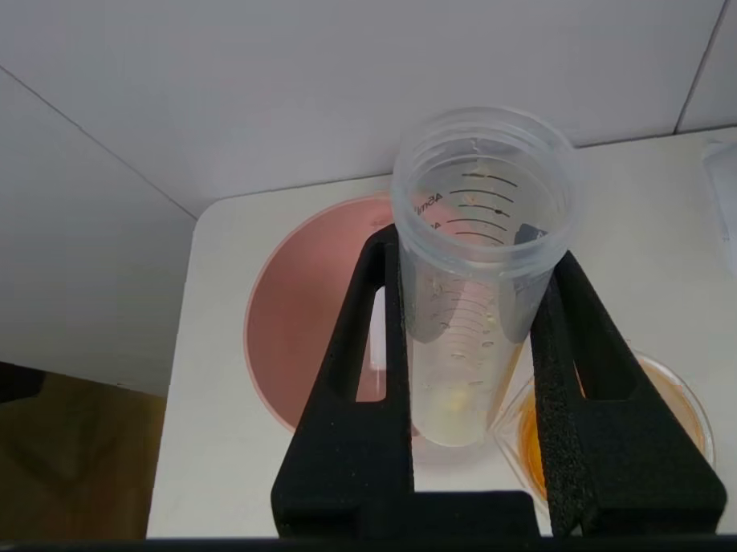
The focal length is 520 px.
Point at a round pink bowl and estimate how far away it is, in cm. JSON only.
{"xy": [302, 282], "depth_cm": 34.0}
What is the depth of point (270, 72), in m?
0.310
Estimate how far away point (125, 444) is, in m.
1.210
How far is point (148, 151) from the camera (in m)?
0.368
